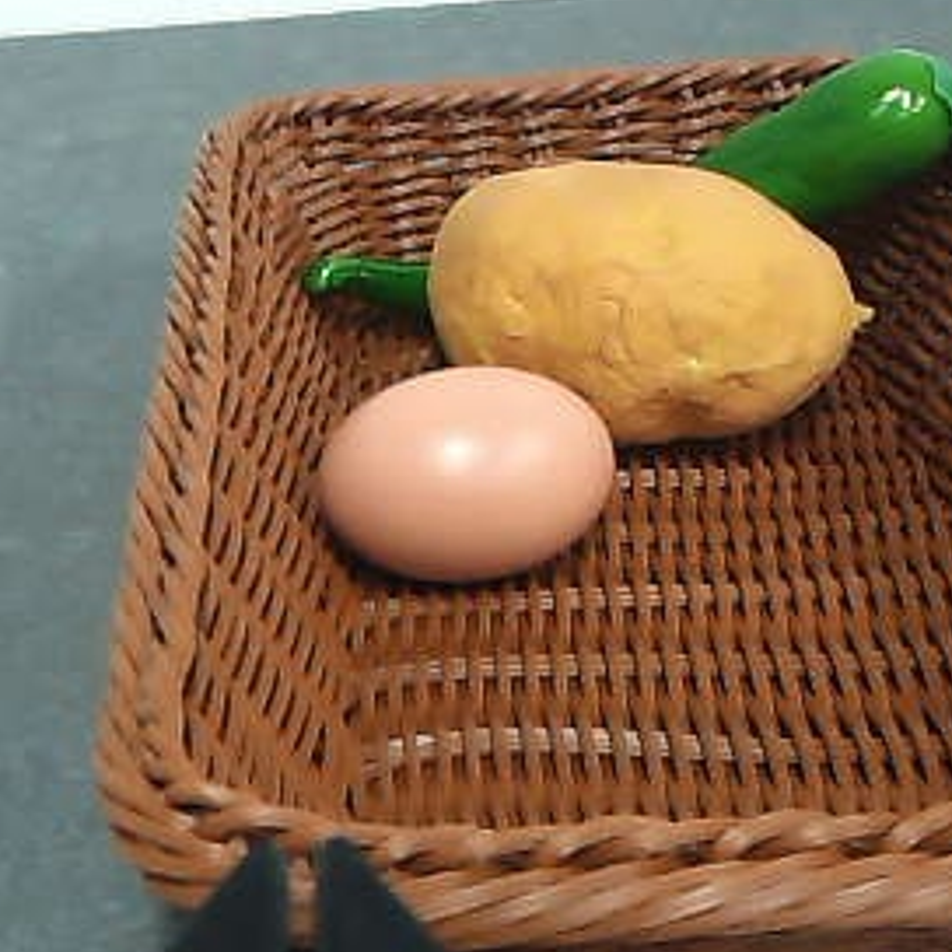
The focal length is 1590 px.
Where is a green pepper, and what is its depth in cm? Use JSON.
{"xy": [855, 124], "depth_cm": 37.3}
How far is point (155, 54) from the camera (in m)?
0.67
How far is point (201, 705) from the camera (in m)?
0.24
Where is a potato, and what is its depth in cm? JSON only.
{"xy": [642, 292], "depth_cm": 32.9}
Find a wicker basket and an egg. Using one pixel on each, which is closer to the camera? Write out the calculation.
Wicker basket: pixel (208, 715), depth ≈ 23.6 cm
Egg: pixel (470, 467), depth ≈ 30.5 cm
Compare the depths: 23.6 < 30.5
Closer: wicker basket
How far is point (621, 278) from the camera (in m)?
0.33
